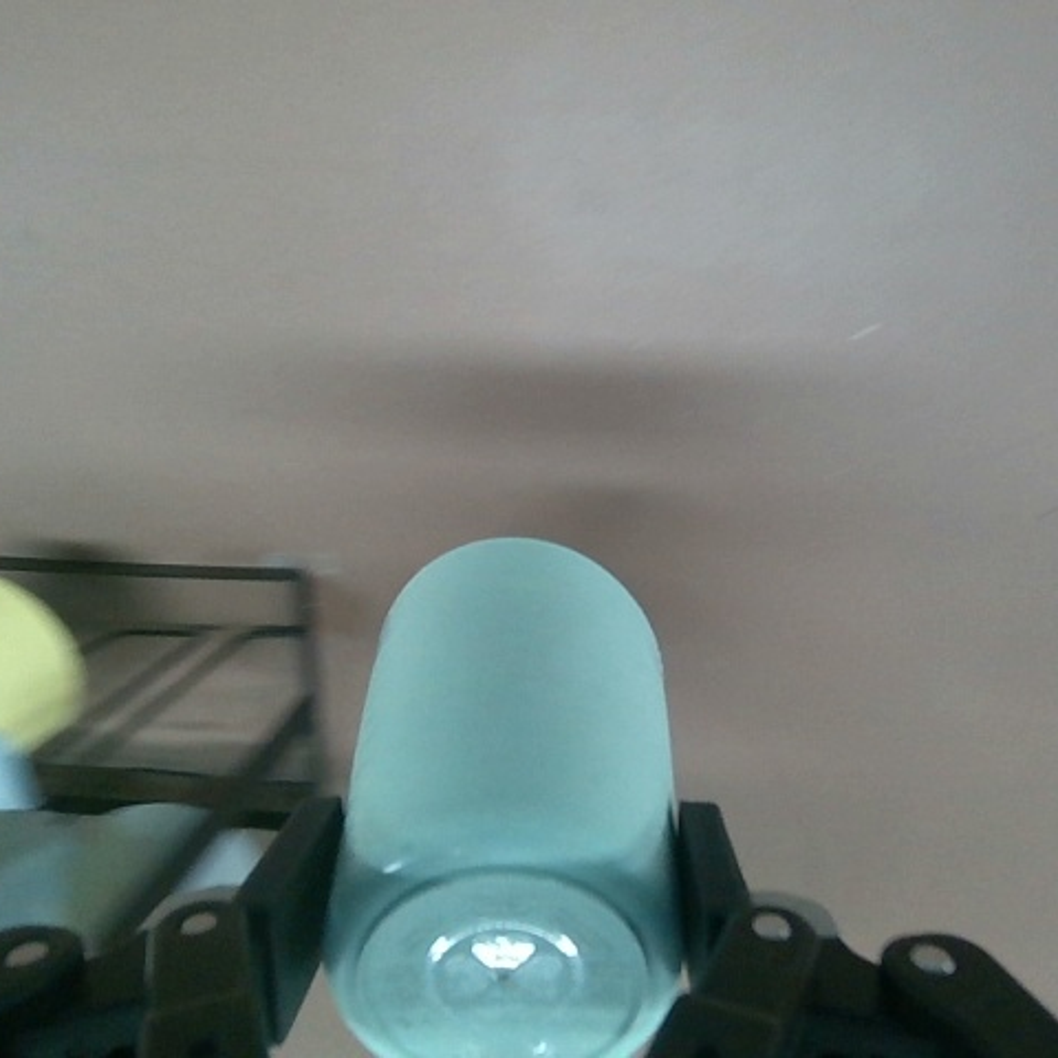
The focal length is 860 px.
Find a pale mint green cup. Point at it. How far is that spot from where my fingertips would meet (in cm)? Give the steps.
Where the fingertips would meet: at (515, 843), depth ≈ 16.4 cm
Pale mint green cup: at (505, 920), depth ≈ 12.7 cm
Forward = object depth - fingertip depth = 12.7 - 16.4 = -3.7 cm
Right of the fingertips ≈ 0.1 cm
Down from the fingertips ≈ -0.2 cm
Distance = sqrt(forward^2 + right^2 + down^2) = sqrt((-3.7)^2 + 0.1^2 + (-0.2)^2) = 3.7 cm
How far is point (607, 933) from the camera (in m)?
0.13
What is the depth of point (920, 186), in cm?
32.3
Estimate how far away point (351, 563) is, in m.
0.38
